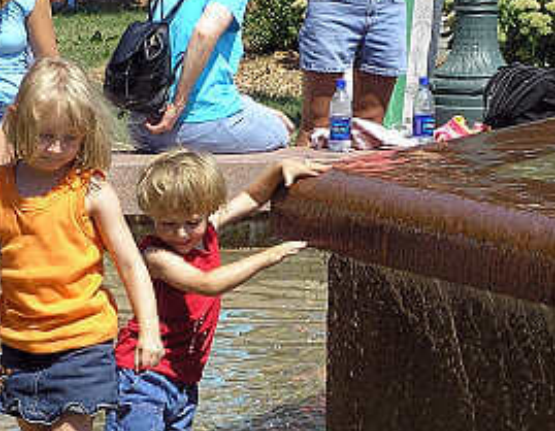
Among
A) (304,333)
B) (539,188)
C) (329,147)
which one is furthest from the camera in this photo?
(329,147)

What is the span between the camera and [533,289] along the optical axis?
5.18 metres

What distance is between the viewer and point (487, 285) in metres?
5.34

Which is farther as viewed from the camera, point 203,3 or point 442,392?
point 203,3

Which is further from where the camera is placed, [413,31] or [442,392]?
[413,31]

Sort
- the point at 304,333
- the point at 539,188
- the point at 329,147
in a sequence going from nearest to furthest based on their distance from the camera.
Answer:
the point at 539,188, the point at 304,333, the point at 329,147

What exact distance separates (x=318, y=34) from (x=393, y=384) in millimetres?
3982

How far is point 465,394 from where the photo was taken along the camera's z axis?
228 inches

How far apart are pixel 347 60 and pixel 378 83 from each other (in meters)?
0.24

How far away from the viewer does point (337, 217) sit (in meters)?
5.88

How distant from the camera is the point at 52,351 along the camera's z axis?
5.97 meters

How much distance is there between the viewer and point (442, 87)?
11367mm

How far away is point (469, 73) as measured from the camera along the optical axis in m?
11.4

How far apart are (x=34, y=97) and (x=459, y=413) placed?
1339 millimetres

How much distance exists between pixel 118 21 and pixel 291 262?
28.8 feet

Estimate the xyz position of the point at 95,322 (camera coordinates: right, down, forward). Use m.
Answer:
(-0.47, 0.28, 6.00)

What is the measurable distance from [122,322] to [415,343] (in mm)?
2310

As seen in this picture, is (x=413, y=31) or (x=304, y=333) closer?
(x=304, y=333)

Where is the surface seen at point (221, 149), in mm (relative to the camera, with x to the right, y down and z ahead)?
(-221, -262, 9096)

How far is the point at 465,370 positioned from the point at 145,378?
982 mm

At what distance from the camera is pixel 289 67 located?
15524 millimetres

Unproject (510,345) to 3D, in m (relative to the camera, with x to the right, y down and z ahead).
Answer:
(0.57, 0.32, 5.58)

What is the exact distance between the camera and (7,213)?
5.97m
